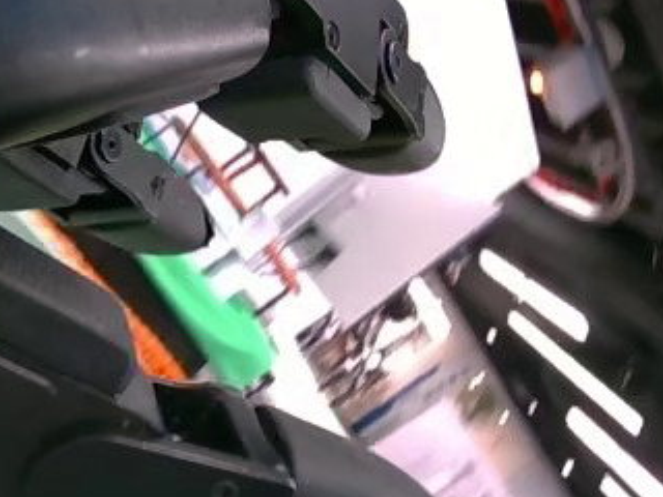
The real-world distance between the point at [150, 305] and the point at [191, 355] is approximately 0.091 metres.
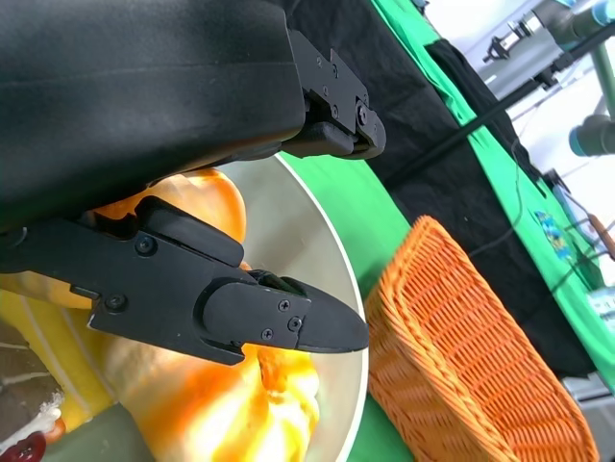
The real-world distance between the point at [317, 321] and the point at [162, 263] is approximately 0.049 metres.
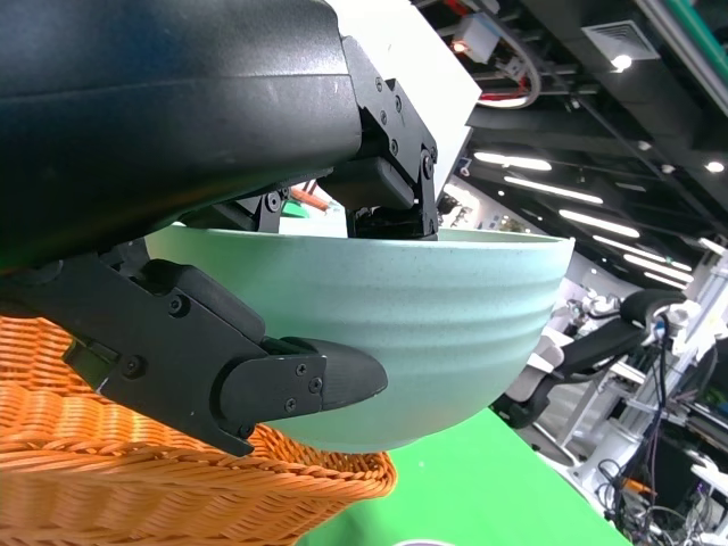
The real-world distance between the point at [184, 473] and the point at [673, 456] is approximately 3.058 metres.
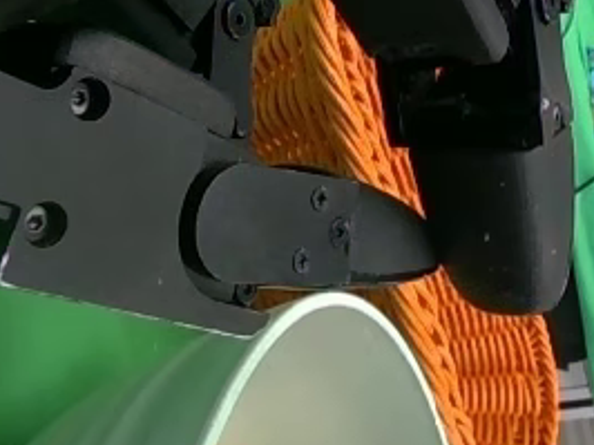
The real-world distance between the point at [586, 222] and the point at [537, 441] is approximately 0.518 metres.
